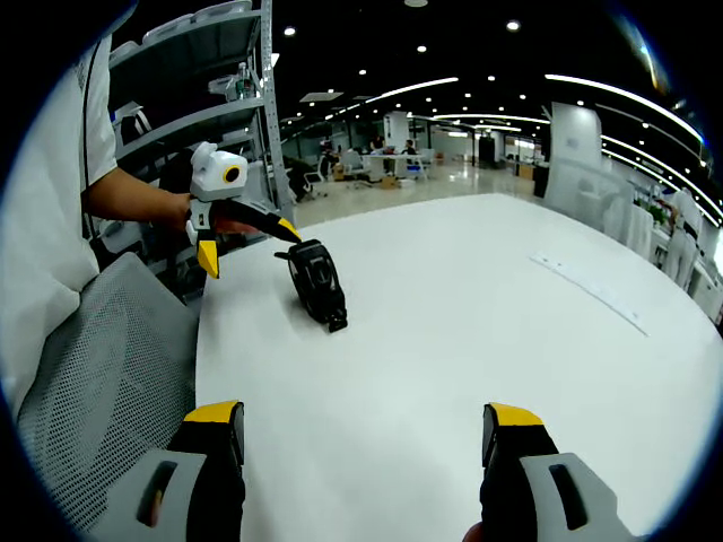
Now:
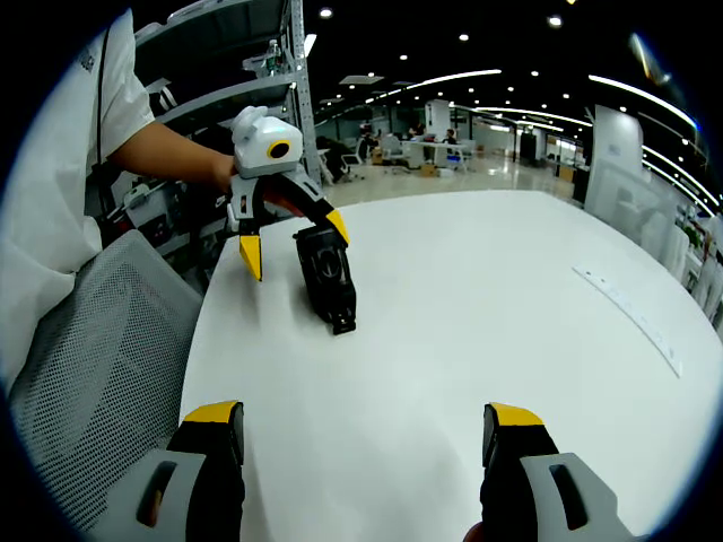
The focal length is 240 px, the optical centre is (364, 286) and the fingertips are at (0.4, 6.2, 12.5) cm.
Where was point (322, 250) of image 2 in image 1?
[314, 260]
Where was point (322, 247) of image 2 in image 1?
[314, 258]
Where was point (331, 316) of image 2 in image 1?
[326, 317]
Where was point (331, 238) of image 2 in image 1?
[320, 250]
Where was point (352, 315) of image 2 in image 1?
[343, 314]
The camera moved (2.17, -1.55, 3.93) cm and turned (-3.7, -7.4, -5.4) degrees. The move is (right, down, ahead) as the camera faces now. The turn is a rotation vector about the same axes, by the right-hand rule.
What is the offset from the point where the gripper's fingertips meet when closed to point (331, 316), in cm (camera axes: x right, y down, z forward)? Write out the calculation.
Match in image 1: (326, 317)
Lens distortion: small
Corrected for the turn = (326, 317) rotated by (3.7, 7.4, 5.4) degrees = (355, 299)
Parallax in x = 355 - 331 = 24 px
Pixels from centre = 355 - 364 = -9 px
Depth = (focal length * move right - pixels from centre * move ahead) / parallax = (240 * 2.17 - (-9) * 3.93) / 24 = (520.8 - (-35.37)) / 24 = 556.17 / 24 = 23.2 cm
Right of the camera = (x - centre x) * depth / focal length = (331 - 364) * 23.2 / 240 = -3.2 cm
Down from the camera = (y - centre y) * depth / focal length = (316 - 286) * 23.2 / 240 = 2.9 cm
Offset = (right, down, depth) - fingertips = (-3.2, 2.9, 23.2) - (0.4, 6.2, 12.5) = (-3.6, -3.3, 10.7) cm
Would closing now pinch that exact spot? no
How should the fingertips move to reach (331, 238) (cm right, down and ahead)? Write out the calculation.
Match in image 1: (320, 250)
Lens distortion: small
Corrected for the turn = (320, 250) rotated by (3.7, 7.4, 5.4) degrees = (355, 232)
Parallax in x = 355 - 331 = 24 px
Pixels from centre = 355 - 364 = -9 px
Depth = (focal length * move right - pixels from centre * move ahead) / parallax = (240 * 2.17 - (-9) * 3.93) / 24 = (520.8 - (-35.37)) / 24 = 556.17 / 24 = 23.2 cm
Right of the camera = (x - centre x) * depth / focal length = (331 - 364) * 23.2 / 240 = -3.2 cm
Down from the camera = (y - centre y) * depth / focal length = (238 - 286) * 23.2 / 240 = -4.6 cm
Offset = (right, down, depth) - fingertips = (-3.2, -4.6, 23.2) - (0.4, 6.2, 12.5) = (-3.6, -10.8, 10.7) cm
Would closing now pinch that exact spot? no
